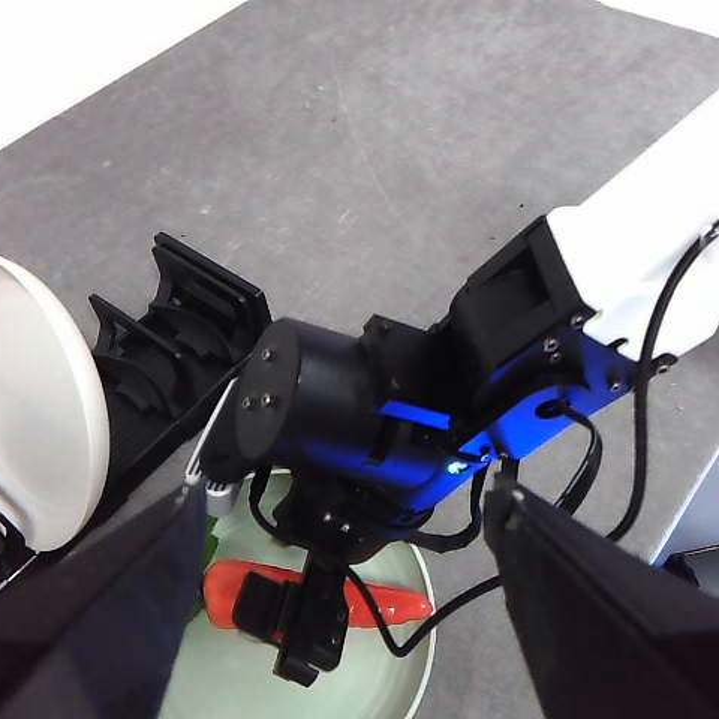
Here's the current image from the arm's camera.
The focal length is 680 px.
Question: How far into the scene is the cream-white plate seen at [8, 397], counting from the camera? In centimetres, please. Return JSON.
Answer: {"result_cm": 48.3}

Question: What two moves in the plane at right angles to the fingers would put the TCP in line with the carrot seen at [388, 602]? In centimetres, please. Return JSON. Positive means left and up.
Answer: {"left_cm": -2.4, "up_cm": -20.7}

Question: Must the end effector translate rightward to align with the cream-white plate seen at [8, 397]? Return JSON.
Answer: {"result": false}

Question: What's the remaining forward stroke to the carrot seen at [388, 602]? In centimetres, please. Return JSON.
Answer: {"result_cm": 21.6}

